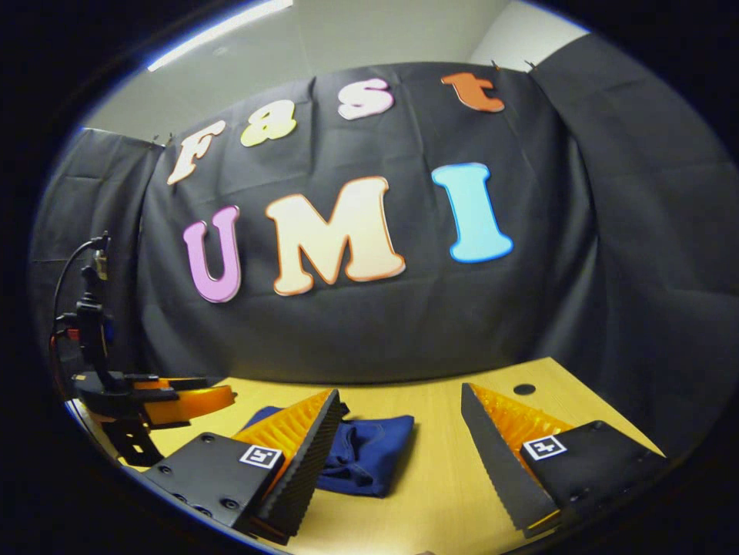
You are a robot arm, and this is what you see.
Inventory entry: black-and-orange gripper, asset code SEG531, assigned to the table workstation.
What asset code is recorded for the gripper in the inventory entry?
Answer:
The recorded asset code is SEG531.
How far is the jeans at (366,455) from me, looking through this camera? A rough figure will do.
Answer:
Roughly 0.30 metres.
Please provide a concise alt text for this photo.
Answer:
A fisheye view from a gripper shows a wooden table with folded blue fabric before a black curtain decorated with colourful letters.
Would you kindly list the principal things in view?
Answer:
In view are gripper fingers with square markers, another black-and-orange device at the left, a folded dark blue cloth item, a light wooden table, black curtains, colourful letters and a ceiling light.
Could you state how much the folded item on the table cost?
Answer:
The price of the folded item cannot be determined from the photo.
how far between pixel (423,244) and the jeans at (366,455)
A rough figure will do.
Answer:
Looks like 0.55 metres.
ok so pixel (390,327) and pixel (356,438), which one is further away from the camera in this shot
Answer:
It's pixel (390,327).
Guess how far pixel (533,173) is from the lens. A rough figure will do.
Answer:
It's 0.56 metres away.
